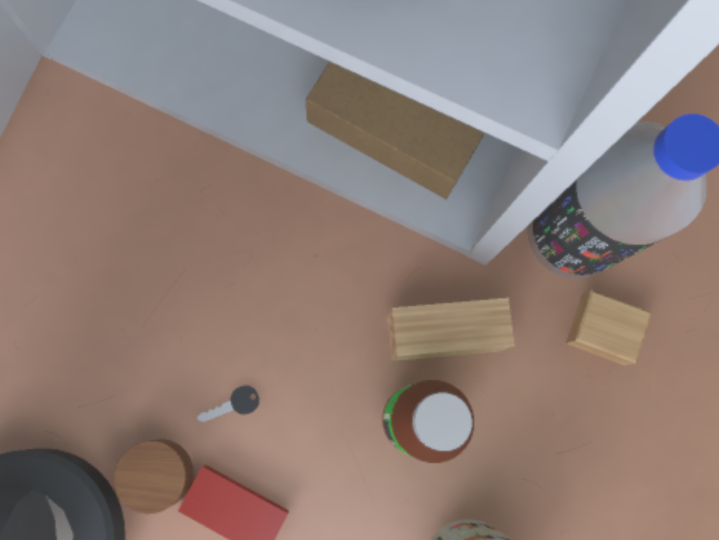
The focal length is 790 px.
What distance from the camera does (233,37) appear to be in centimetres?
57.5

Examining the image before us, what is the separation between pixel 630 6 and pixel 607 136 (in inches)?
2.52

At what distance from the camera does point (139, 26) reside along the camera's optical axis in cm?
57.4

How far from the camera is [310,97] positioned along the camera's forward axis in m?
0.52

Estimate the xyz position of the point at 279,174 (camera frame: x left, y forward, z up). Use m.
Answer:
(0.059, 0.574, 0.070)

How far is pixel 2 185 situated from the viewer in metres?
0.56

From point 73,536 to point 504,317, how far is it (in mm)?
306

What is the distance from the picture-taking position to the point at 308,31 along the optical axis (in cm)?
34.7

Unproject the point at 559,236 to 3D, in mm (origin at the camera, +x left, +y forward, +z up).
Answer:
(-128, 508, 22)

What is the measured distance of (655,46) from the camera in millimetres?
243

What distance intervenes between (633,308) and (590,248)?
0.263ft

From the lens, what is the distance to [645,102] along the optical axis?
275mm

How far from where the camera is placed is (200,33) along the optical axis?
22.64 inches

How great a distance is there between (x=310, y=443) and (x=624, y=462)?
21.5 centimetres

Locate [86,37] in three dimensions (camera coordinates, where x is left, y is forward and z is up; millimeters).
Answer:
(200, 571, 171)

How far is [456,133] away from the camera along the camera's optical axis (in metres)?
0.52
